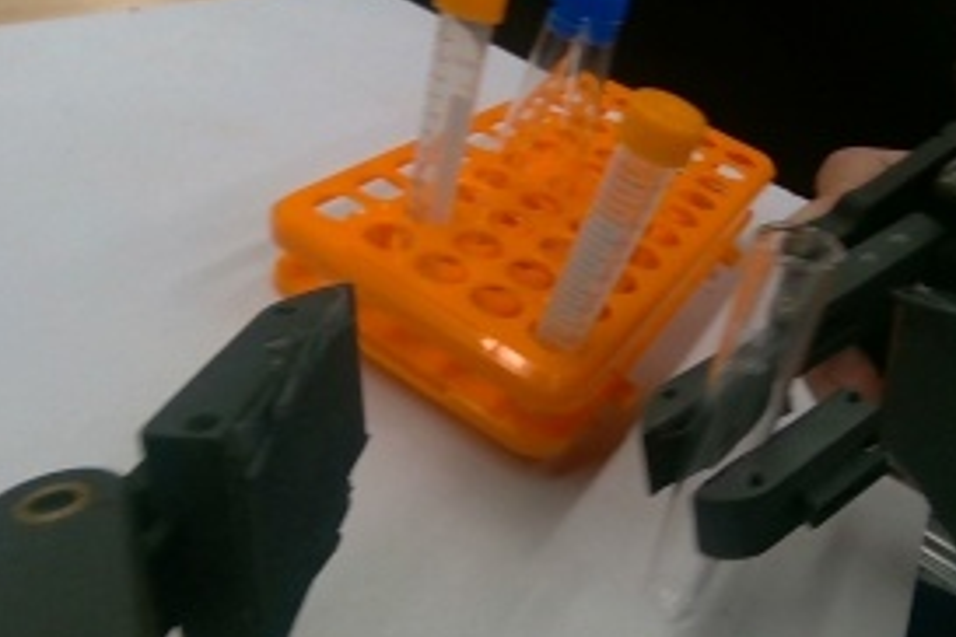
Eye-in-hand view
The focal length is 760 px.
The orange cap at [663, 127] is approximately 18 millimeters in width.
